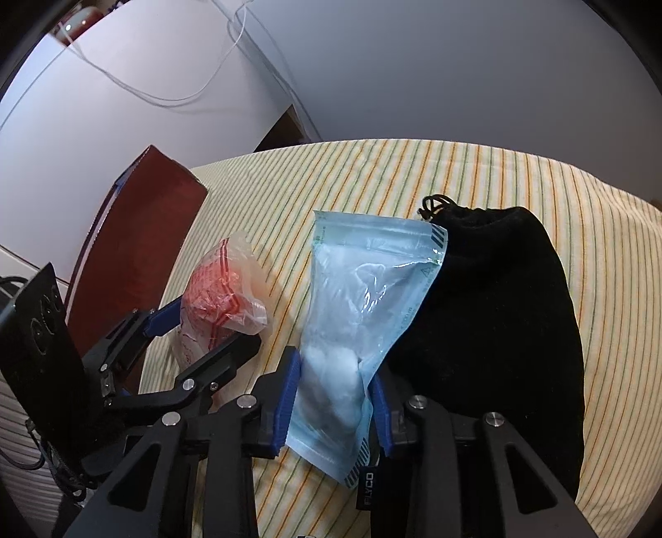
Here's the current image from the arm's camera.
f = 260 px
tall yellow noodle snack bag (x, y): tall yellow noodle snack bag not found
the black drawstring bag seen at (501, 315) z distance from camera: 8 cm
